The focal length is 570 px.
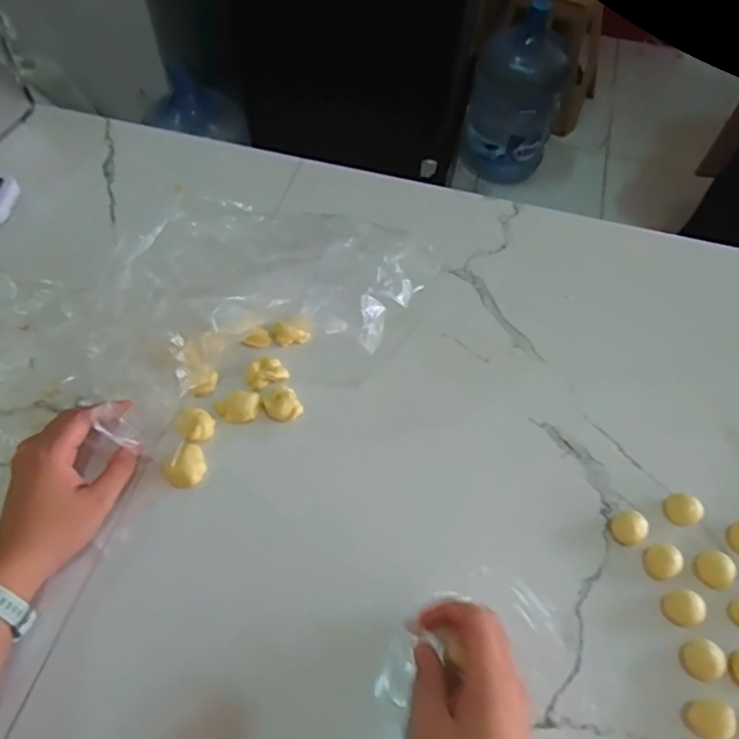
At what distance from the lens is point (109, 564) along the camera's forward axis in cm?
42.3

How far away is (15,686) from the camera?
1.241 feet

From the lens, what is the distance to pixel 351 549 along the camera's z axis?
0.475 meters

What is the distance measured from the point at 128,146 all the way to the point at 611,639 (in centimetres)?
67.3

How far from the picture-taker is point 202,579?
1.469 feet

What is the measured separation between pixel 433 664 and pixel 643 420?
27.1 centimetres

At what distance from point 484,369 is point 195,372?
0.251 metres

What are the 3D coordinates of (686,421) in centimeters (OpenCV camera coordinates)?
(27.2, 4.5, 49.1)

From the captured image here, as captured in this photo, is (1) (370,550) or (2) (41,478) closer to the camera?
(2) (41,478)

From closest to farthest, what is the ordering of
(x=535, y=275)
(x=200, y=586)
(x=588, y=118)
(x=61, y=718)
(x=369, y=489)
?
(x=61, y=718) → (x=200, y=586) → (x=369, y=489) → (x=535, y=275) → (x=588, y=118)

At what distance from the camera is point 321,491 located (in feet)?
1.607

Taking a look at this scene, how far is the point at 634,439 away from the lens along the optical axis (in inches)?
18.95

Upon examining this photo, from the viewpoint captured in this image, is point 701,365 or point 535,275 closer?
point 701,365

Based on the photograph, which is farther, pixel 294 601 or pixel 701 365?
pixel 701 365

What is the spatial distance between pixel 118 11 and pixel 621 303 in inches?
58.97

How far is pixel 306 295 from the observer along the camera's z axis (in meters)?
0.446

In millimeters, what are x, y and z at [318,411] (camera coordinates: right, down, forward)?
(-45, 37, 499)

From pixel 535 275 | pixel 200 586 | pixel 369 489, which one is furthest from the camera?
pixel 535 275

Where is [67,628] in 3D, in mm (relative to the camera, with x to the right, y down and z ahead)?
(-214, 183, 401)

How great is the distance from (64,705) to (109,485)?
0.147m

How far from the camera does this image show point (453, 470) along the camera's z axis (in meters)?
0.496

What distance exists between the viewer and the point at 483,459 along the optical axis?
0.493 metres

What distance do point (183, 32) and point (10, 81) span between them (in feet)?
2.836
